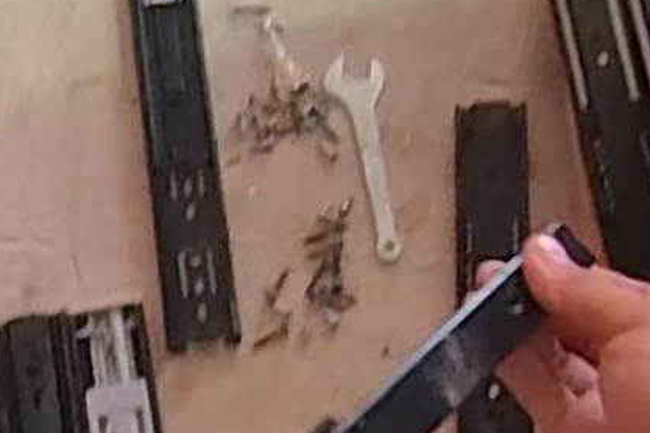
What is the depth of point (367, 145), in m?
0.72
